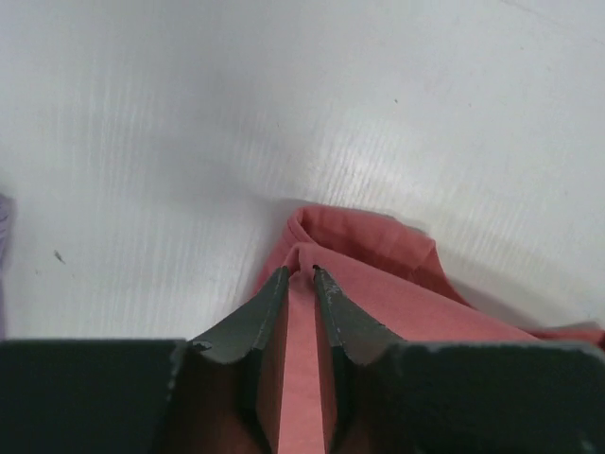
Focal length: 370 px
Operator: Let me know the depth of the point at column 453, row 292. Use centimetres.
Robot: 21.5 cm.
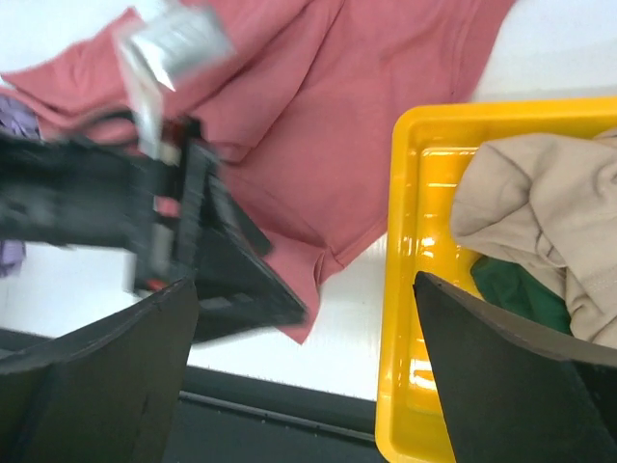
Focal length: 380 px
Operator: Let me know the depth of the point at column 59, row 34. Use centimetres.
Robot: 45.2 cm.
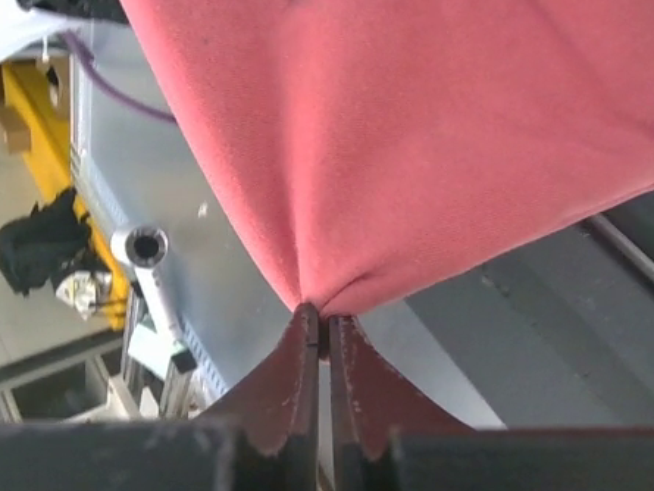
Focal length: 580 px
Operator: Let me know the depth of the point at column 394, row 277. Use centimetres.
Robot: 14.8 cm.
